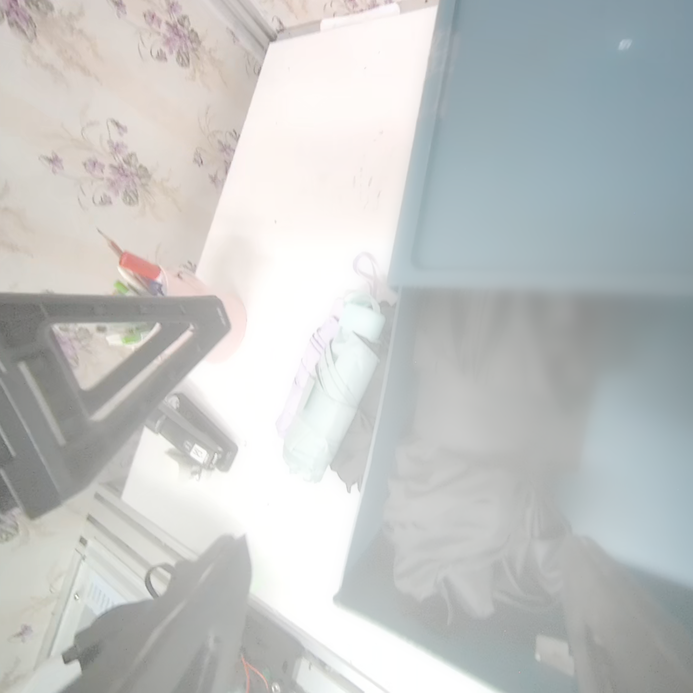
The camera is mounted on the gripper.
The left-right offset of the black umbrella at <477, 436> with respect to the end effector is 4 cm right.
